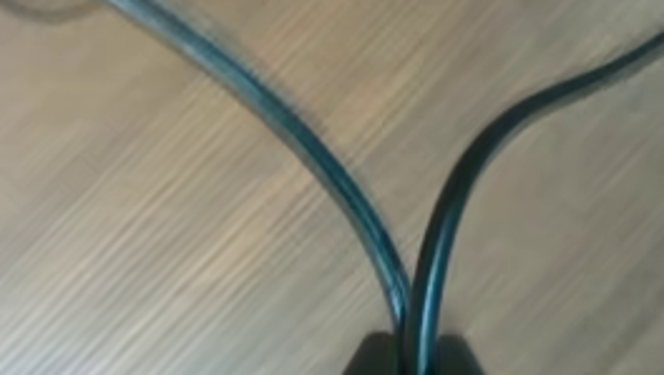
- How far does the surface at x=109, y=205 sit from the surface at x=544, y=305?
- ~11.7 centimetres.
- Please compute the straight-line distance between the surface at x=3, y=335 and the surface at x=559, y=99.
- ~15.8 centimetres.
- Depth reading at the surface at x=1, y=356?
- ~22.9 centimetres.
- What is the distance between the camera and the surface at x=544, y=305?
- ~20.3 centimetres.
